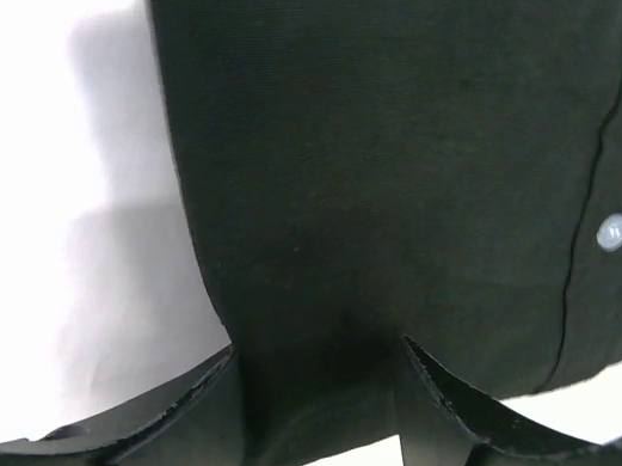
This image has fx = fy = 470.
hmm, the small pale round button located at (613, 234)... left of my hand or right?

Right, I think.

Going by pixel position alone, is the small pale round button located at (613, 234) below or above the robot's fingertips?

The small pale round button located at (613, 234) appears above the robot's fingertips in the photo.

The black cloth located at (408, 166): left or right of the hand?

Should be right.

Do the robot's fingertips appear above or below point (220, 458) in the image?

In the image, the robot's fingertips are above point (220, 458).

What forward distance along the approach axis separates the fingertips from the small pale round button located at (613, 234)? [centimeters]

Close to 6.3cm.

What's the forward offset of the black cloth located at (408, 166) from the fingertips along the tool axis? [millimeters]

Something like 37mm.

